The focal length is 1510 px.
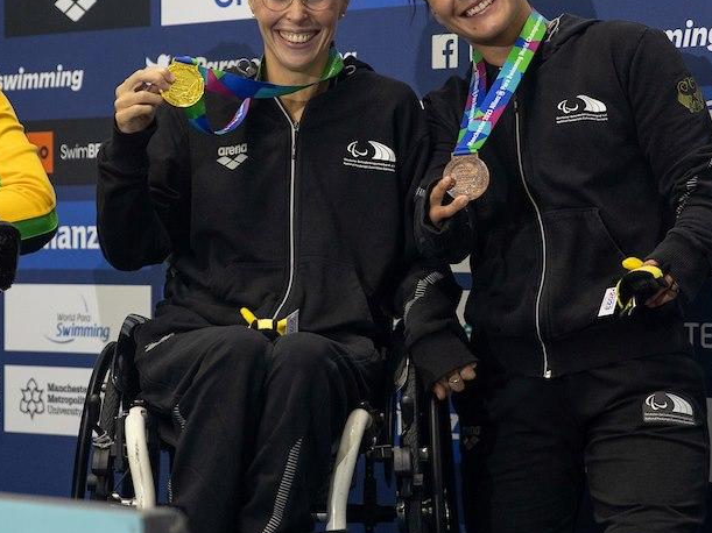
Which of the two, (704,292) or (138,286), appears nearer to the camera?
(704,292)

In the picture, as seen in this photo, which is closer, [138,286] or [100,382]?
[100,382]

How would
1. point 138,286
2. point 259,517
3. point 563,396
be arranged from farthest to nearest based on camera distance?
point 138,286 → point 563,396 → point 259,517

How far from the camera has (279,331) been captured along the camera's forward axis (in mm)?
2776

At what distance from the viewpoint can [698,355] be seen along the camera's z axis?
328cm

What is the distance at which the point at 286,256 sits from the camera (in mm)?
2888

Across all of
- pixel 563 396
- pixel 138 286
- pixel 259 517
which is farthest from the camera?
pixel 138 286

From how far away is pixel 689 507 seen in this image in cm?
279

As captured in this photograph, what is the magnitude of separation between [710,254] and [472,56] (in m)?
0.66

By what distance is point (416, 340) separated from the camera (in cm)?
282

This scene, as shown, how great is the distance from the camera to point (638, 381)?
2.84m

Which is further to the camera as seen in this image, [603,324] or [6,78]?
[6,78]

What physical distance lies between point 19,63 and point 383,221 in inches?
68.4

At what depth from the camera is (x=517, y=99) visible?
3036 millimetres

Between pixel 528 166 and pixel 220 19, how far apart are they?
121cm

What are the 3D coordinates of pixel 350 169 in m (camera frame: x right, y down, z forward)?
(-0.01, -0.19, 2.94)

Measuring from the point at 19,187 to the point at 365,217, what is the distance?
67cm

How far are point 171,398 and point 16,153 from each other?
0.67 metres

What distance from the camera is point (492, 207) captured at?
299cm

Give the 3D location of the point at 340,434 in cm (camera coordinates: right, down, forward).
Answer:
(-3, 29, 260)

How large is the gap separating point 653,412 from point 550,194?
18.0 inches

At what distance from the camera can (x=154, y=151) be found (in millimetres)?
2994

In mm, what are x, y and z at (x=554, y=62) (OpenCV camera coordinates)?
(393, -407, 3025)
